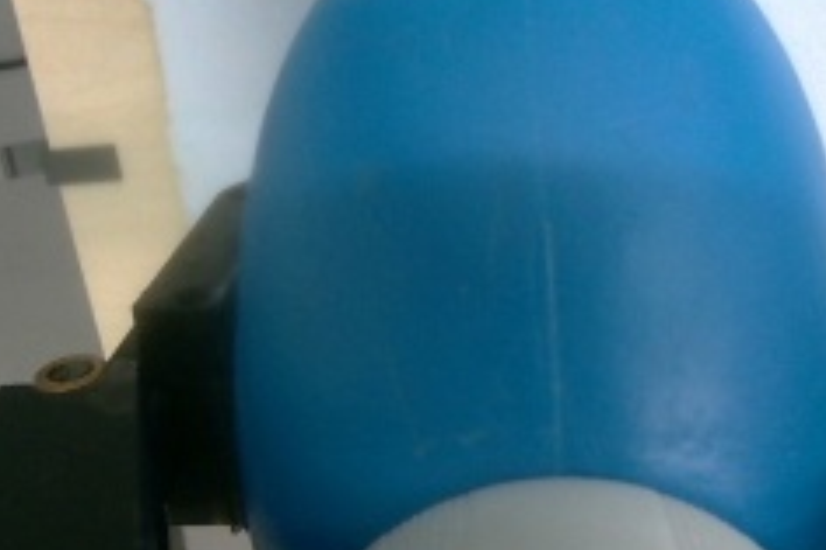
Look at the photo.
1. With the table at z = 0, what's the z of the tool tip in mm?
293 mm
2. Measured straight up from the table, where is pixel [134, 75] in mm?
0 mm
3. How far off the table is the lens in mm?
398 mm
